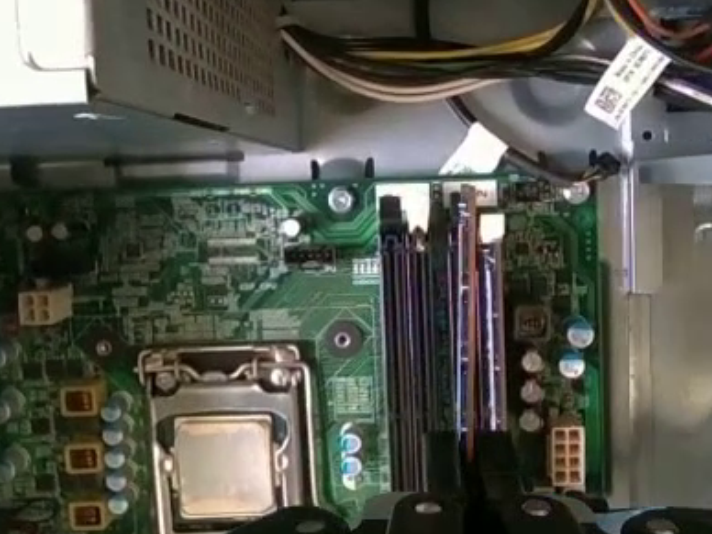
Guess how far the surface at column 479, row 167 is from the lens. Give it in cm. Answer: Roughly 22.2 cm
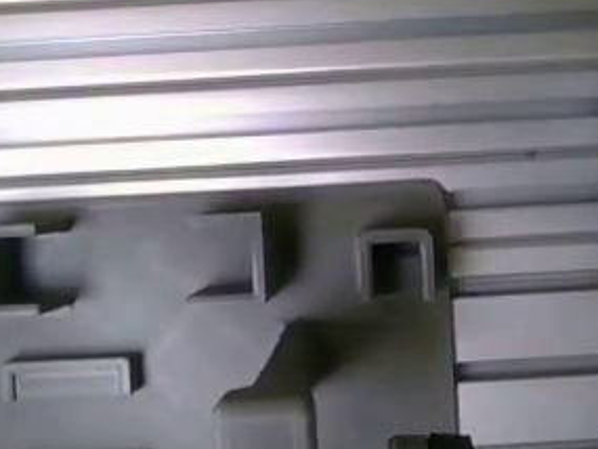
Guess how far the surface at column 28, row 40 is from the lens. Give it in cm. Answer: Roughly 38.8 cm
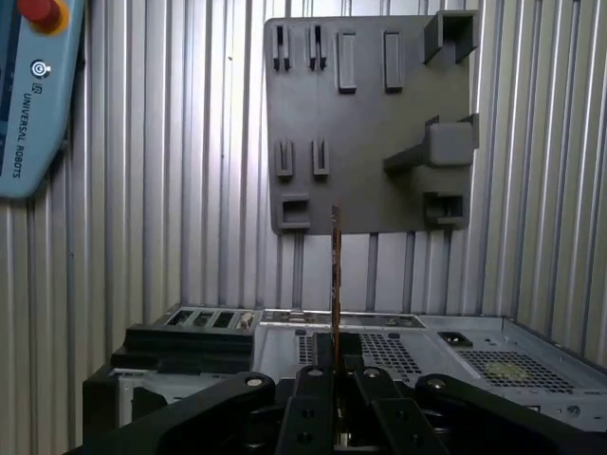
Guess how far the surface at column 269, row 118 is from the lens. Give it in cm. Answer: Roughly 37.3 cm
